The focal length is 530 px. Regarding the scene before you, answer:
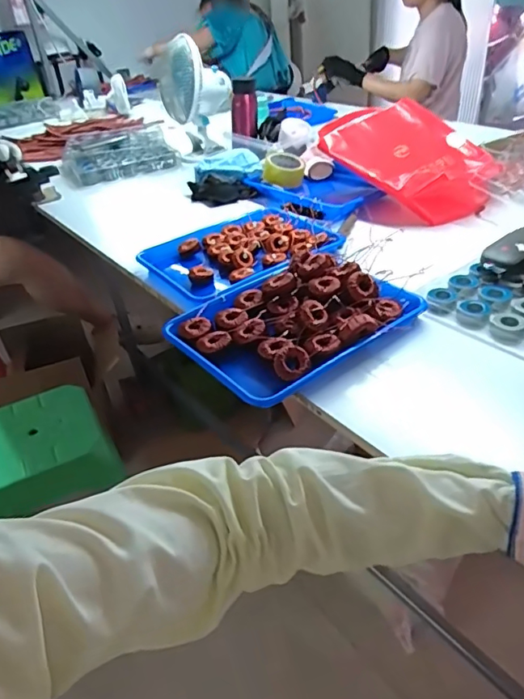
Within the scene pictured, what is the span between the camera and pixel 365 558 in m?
0.34

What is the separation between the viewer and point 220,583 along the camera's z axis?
1.077ft

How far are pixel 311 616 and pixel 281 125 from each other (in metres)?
1.18

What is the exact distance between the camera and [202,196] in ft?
4.17

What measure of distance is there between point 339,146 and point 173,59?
586 millimetres

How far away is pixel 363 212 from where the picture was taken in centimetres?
110.7

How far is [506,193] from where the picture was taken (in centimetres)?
101.1

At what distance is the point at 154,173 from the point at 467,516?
139.8 centimetres

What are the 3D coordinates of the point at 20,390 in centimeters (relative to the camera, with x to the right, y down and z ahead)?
(-62.1, 10.5, 135.2)

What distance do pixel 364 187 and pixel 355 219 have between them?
198mm

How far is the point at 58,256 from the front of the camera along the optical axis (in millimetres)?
1569

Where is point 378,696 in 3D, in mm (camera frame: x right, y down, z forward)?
(235, 704, 1066)

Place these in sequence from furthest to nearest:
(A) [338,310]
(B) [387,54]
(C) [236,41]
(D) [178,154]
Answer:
(C) [236,41] > (B) [387,54] > (D) [178,154] > (A) [338,310]

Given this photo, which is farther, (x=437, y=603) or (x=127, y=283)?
(x=127, y=283)

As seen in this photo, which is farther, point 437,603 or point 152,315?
point 152,315

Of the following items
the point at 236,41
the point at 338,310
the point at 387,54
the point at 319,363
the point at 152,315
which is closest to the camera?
the point at 319,363

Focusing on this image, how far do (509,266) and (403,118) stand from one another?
524 millimetres

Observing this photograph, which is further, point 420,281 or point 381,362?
point 420,281

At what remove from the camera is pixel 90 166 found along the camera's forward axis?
1.50m

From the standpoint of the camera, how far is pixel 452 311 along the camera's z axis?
779 millimetres

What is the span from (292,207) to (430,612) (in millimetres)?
830

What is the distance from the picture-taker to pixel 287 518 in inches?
13.86

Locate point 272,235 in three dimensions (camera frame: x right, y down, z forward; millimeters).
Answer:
(19, -215, 995)
